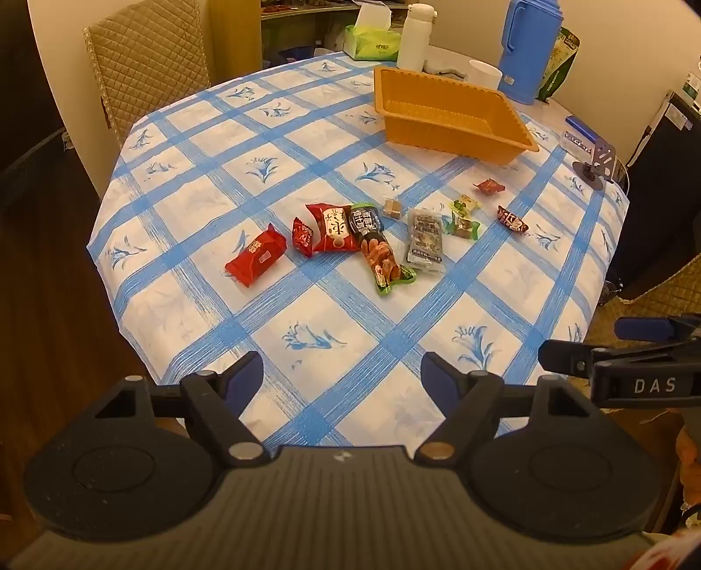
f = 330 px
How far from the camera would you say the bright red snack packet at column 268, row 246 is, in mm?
Looks like 325 mm.

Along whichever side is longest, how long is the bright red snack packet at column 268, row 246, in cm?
around 6.6 cm

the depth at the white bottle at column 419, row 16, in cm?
56.2 cm, roughly.

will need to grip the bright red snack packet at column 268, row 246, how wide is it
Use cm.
Just about 3.1 cm.

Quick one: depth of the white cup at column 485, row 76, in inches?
Somewhere near 22.7 in.

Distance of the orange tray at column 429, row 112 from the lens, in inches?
Around 22.4 in.

